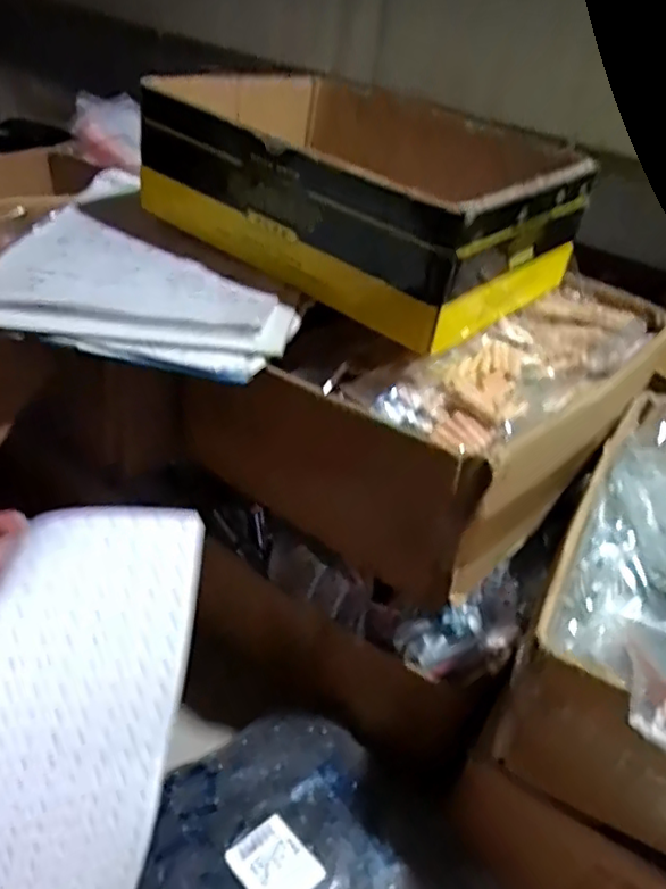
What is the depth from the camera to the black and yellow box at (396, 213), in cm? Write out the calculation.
Opposite edges: (142, 128), (569, 262)
Actual size across the view ≈ 35.7 cm
Size in the image = √((569 − 142)² + (262 − 128)²) = 448 px
Focal length ≈ 710 px
Depth = focal length × actual size ÷ size in the image = 710 × 35.7 ÷ 448 = 56.6 cm
